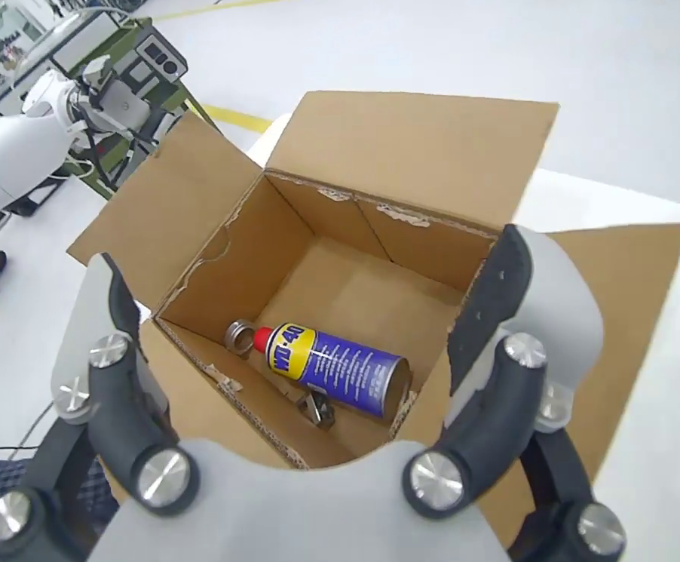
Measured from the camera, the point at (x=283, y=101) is 195.3 cm away.
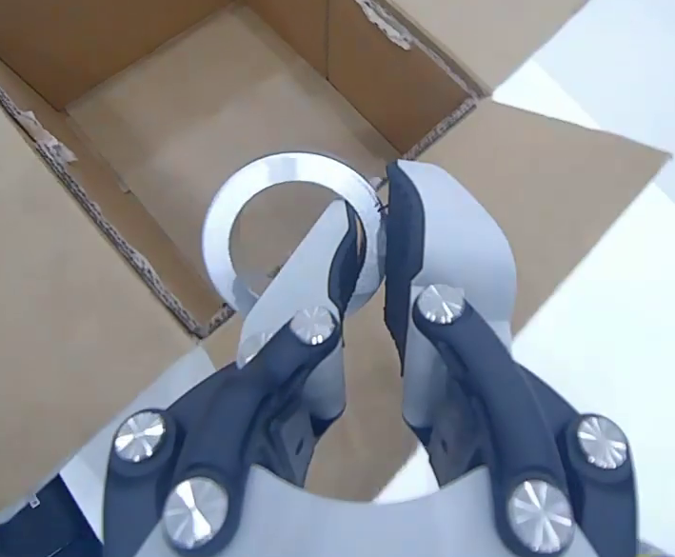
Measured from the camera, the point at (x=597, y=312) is 41.6 cm away.
